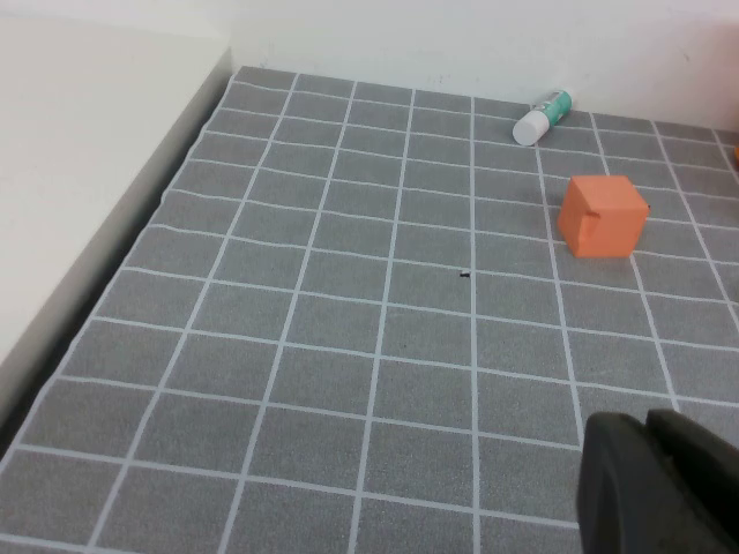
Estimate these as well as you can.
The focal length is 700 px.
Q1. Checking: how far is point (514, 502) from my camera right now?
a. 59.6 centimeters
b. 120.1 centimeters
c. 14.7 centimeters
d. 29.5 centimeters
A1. d

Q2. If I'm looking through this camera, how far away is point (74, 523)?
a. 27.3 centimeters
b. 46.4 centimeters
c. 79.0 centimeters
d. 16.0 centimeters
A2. a

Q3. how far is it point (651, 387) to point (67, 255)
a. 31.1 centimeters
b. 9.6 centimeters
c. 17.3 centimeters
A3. a

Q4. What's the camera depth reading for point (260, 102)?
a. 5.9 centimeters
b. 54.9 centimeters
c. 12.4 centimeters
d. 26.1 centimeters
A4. b

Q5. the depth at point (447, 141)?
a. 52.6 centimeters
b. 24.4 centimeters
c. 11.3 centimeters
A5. a

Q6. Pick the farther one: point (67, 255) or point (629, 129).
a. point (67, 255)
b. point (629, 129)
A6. b

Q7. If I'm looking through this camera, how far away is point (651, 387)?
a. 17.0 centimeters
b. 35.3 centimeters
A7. b

